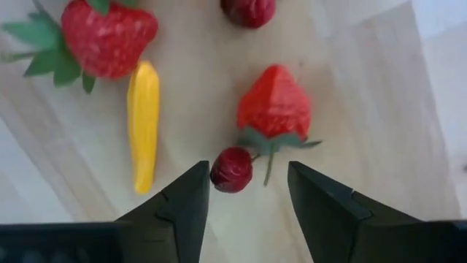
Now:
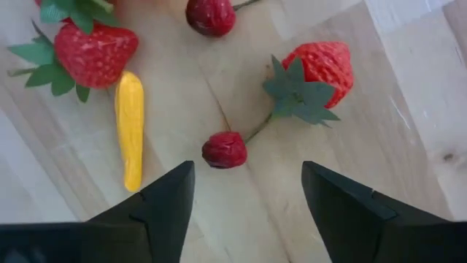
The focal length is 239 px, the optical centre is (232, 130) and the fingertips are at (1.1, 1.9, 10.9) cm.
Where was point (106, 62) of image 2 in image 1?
[124, 50]
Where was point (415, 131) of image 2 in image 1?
[441, 139]
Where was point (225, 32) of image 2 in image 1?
[261, 24]
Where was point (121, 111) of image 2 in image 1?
[135, 107]
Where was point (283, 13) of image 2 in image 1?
[324, 8]
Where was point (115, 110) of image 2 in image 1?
[127, 105]
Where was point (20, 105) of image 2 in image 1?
[9, 92]
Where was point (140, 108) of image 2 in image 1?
[155, 104]
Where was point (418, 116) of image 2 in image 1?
[447, 124]
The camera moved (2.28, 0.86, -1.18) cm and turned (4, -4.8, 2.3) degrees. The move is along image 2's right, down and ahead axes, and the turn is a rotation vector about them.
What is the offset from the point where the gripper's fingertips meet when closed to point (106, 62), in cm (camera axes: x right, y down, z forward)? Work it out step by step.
Match in image 1: (124, 50)
Lens distortion: small
With the camera's turn undone = (124, 50) rotated by (-4, 4.8, -2.3) degrees = (147, 74)
Parallax in x = 147 - 106 = 41 px
Pixels from centre = 147 - 232 = -85 px
Depth = (focal length * move right - pixels from centre * move ahead) / parallax = (239 * 2.28 - (-85) * (-1.18)) / 41 = (544.92 - 100.3) / 41 = 444.62 / 41 = 10.8 cm
Right of the camera = (x - centre x) * depth / focal length = (106 - 232) * 10.8 / 239 = -5.7 cm
Down from the camera = (y - centre y) * depth / focal length = (62 - 130) * 10.8 / 239 = -3.1 cm
Offset = (right, down, depth) - fingertips = (-5.7, -3.1, 10.8) - (1.1, 1.9, 10.9) = (-6.8, -5.0, -0.1) cm
Between the fingers? no
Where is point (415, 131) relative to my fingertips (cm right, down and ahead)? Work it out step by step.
Match in image 1: (441, 139)
Lens distortion: small
With the camera's turn undone = (441, 139) rotated by (-4, 4.8, -2.3) degrees = (481, 148)
Parallax in x = 481 - 415 = 66 px
Pixels from centre = 481 - 232 = 249 px
Depth = (focal length * move right - pixels from centre * move ahead) / parallax = (239 * 2.28 - 249 * (-1.18)) / 66 = (544.92 - (-293.82)) / 66 = 838.74 / 66 = 12.7 cm
Right of the camera ≈ 9.9 cm
Down from the camera ≈ 0.0 cm
Offset = (right, down, depth) - fingertips = (9.9, 0.0, 12.7) - (1.1, 1.9, 10.9) = (8.8, -1.9, 1.8) cm
Between the fingers? no
